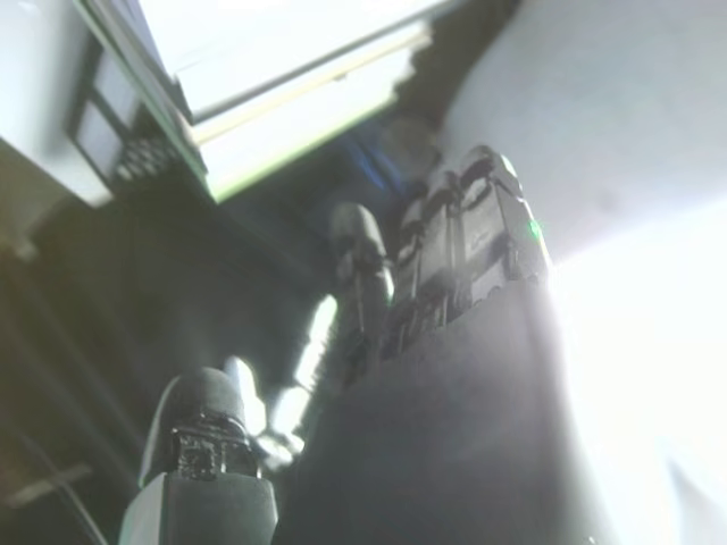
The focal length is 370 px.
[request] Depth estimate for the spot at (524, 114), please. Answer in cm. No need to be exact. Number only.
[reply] 32
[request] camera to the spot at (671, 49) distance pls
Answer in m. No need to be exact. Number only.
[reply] 0.21
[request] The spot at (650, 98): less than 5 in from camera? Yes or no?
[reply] no
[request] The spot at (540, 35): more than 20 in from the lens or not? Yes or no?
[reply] no
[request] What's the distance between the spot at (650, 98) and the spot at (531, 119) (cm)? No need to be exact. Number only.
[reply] 10
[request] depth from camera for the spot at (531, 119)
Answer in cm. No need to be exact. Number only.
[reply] 31
